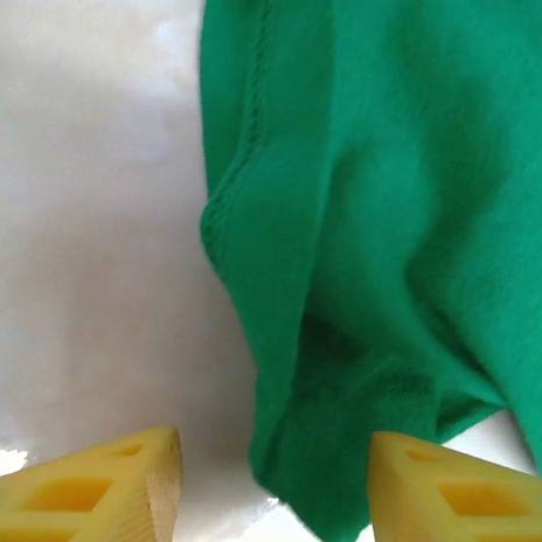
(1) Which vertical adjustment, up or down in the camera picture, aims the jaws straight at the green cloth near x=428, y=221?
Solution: Up
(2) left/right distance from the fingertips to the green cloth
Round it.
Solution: Right 4 cm
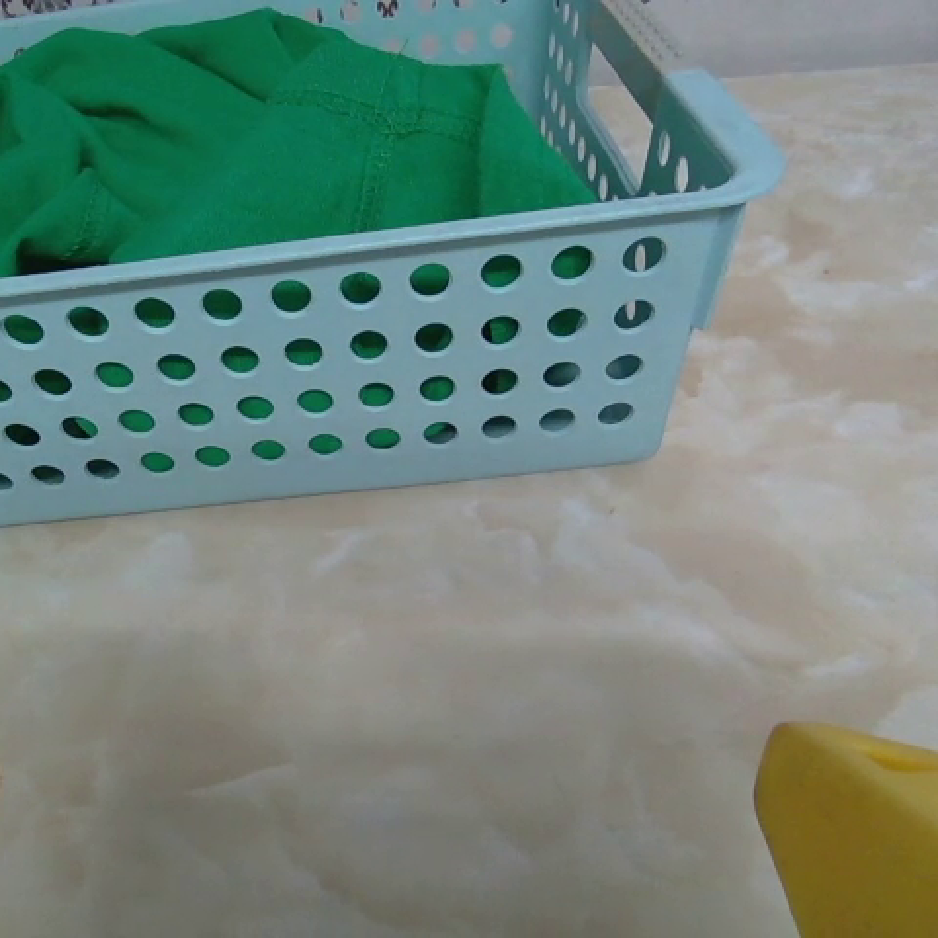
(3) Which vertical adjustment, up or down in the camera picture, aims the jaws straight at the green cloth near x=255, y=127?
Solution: Up
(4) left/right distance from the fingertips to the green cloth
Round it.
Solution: Left 3 cm
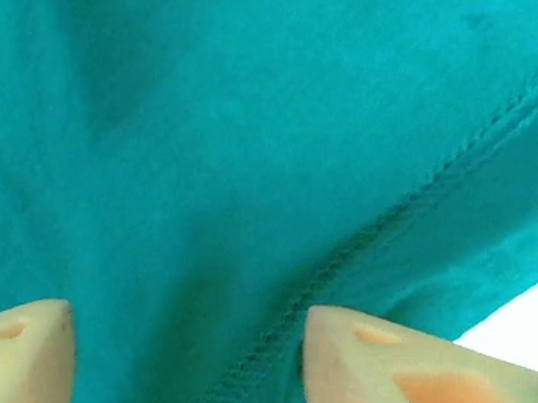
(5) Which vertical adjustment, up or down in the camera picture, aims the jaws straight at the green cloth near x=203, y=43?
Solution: Up
